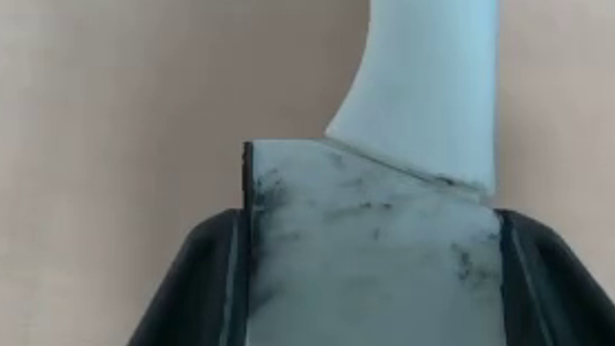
Looking at this photo, what's the depth of the point at <365, 165>? No need to be exact.
0.13 m

Measure how far the point at <72, 247> and the point at <551, 78> are from each other. No need to be exact.
0.15 m

Work out how far the point at <334, 60> is from the camera's viewpoint. No need to be exact.
0.22 m

What's the distance to the point at <72, 247> from the camera position? No need to be exact.
0.21 m

Looking at this photo, what's the depth of the point at <183, 5>? No need to be exact.
0.23 m

Give me the depth of the point at <89, 185>. No need to be exact.
0.21 m

i need the depth for the point at <551, 78>
No need to be exact.
0.22 m

I'd like the distance from the camera to the point at <174, 154>. No need to be exact.
0.22 m

